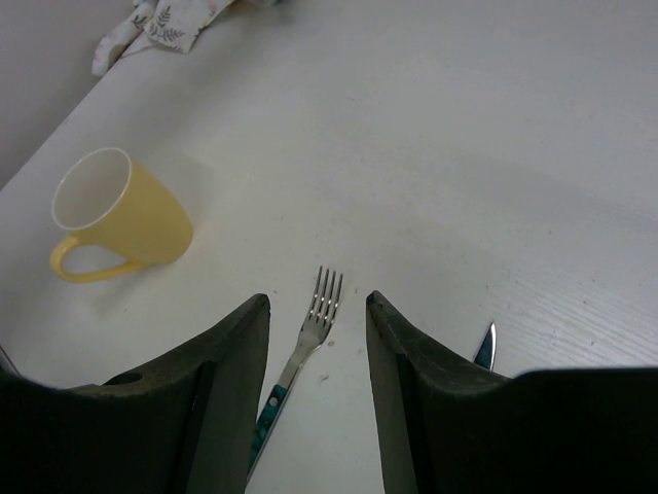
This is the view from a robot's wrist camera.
To guide a person at the camera from the yellow mug at pixel (154, 225) to the fork at pixel (319, 321), do I say go left or right?
Answer: right
To tow the yellow mug at pixel (154, 225) toward the nearer side edge of the picture, do you pull it right?
Answer: no
Does the right half of the photo contain more or less of the yellow handle at pixel (72, 241) than the left half?
Answer: less
Which way should a virtual pan shift the view, left or right, so that the yellow handle at pixel (72, 241) drifts toward the centre?
Answer: left
